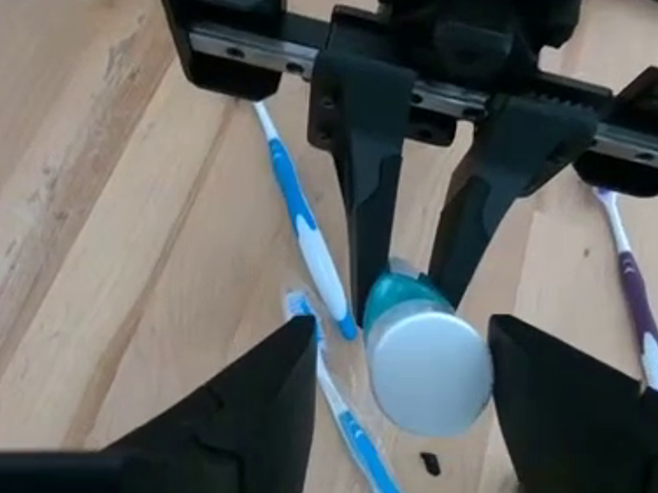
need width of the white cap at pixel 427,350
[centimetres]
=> 2.3 centimetres
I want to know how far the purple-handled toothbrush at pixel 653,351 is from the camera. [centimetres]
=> 31.7 centimetres
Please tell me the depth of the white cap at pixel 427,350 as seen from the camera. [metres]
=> 0.099 metres
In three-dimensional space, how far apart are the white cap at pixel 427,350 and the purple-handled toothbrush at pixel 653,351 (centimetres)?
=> 27.3 centimetres
